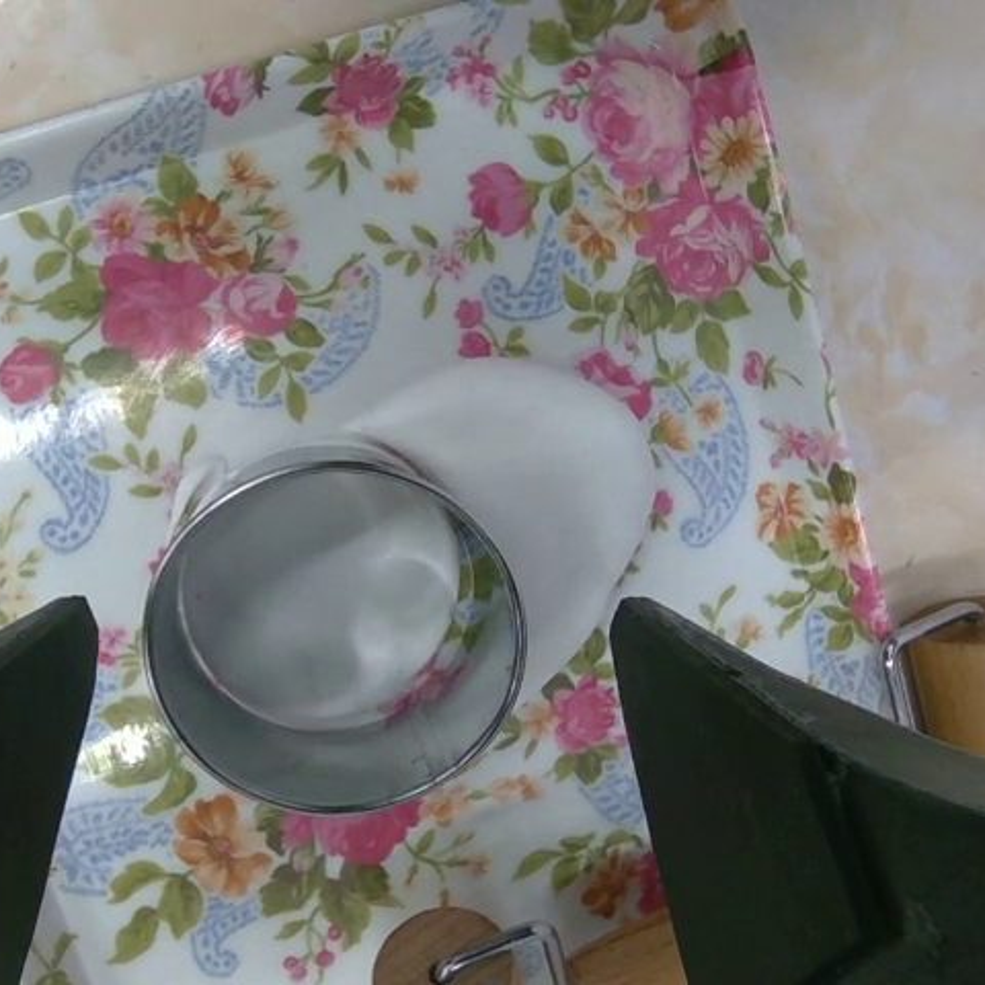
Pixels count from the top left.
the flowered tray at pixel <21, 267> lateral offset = 7.2 centimeters left
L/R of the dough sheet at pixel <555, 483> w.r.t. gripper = right
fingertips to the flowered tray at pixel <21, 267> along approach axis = 7.8 centimeters
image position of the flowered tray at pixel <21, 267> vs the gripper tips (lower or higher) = higher
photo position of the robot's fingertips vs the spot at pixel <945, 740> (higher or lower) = higher
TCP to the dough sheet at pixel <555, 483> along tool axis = 4.8 centimeters
